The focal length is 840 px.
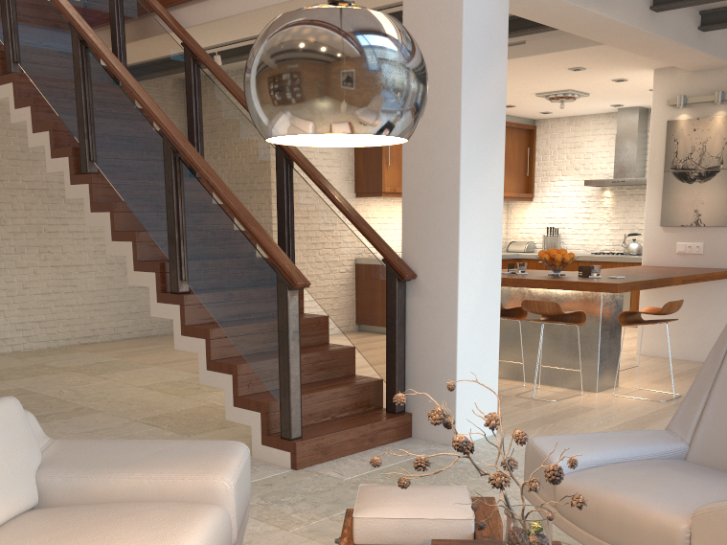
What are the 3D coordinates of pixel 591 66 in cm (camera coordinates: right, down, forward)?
(218, -194, 835)

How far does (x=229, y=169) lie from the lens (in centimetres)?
631

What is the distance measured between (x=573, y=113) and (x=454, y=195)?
7.47 m

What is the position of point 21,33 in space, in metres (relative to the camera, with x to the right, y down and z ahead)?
(-2.49, -1.71, 6.44)

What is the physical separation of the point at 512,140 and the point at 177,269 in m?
7.95

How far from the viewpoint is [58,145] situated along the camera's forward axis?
20.3ft

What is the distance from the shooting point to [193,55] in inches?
255

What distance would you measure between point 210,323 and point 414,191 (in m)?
1.52

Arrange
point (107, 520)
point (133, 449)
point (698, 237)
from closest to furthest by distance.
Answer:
1. point (107, 520)
2. point (133, 449)
3. point (698, 237)

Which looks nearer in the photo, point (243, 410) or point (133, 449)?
point (133, 449)

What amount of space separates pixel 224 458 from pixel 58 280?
6967 mm

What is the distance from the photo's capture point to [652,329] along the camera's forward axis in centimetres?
851

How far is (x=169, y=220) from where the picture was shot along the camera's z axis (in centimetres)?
526

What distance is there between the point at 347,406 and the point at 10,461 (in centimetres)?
266

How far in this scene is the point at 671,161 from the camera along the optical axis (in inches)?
328

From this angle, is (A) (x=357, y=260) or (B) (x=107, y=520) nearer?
(B) (x=107, y=520)

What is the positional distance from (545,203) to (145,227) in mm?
8086

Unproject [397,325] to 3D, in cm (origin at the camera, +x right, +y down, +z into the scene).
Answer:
(21, 33, 521)

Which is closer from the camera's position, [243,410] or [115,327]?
[243,410]

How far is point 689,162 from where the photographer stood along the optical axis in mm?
8223

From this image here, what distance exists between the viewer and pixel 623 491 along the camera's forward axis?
2826 mm

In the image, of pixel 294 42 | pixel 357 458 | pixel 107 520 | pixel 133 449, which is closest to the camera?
pixel 294 42

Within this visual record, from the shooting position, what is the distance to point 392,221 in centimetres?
1101
